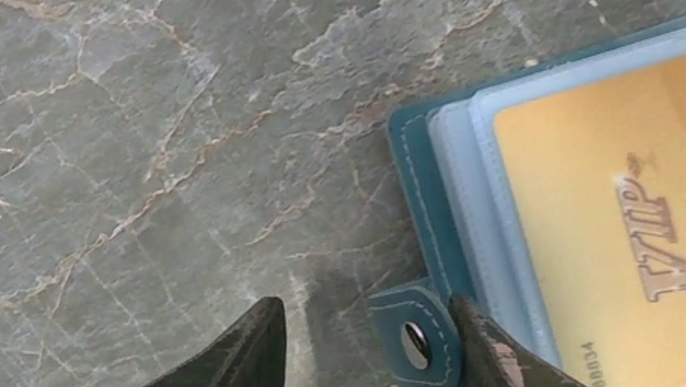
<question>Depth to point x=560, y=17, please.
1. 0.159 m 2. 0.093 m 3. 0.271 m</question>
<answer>1</answer>
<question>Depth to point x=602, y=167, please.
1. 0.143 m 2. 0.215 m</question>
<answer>1</answer>
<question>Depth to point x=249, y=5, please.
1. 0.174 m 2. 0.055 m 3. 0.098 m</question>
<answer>1</answer>
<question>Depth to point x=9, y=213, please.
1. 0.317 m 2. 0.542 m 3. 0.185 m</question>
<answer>3</answer>
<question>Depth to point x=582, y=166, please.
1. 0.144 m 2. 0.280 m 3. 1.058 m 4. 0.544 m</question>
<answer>1</answer>
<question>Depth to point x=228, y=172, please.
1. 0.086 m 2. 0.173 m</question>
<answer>2</answer>
